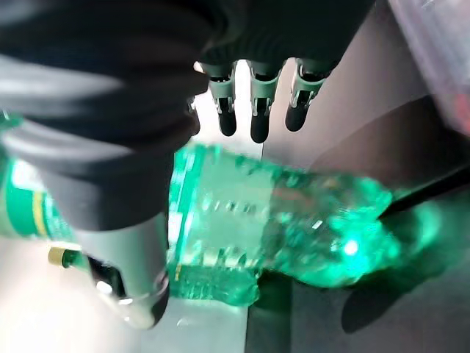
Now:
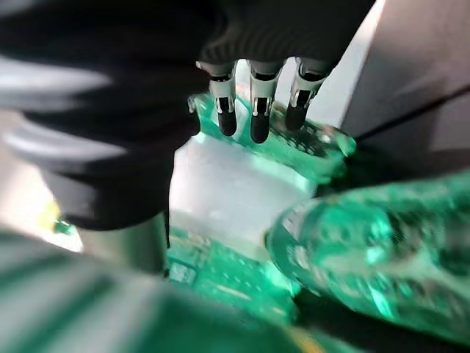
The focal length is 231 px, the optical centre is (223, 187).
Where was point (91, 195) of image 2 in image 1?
on the gripper
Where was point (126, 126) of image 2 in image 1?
on the gripper
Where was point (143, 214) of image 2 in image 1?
on the gripper
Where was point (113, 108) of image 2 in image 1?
on the gripper
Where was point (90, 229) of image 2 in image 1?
on the gripper
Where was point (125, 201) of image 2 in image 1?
on the gripper
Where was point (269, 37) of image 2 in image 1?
on the gripper
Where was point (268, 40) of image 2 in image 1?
on the gripper
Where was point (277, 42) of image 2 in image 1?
on the gripper
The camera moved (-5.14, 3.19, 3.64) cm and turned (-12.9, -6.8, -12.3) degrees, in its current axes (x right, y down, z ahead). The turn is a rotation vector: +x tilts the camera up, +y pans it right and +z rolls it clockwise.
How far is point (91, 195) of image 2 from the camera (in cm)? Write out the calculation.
In image 1: it moves with the camera, so can't triangulate
Depth ≈ 6.4 cm
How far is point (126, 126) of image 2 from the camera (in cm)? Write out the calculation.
In image 1: it moves with the camera, so can't triangulate
Depth ≈ 5.3 cm
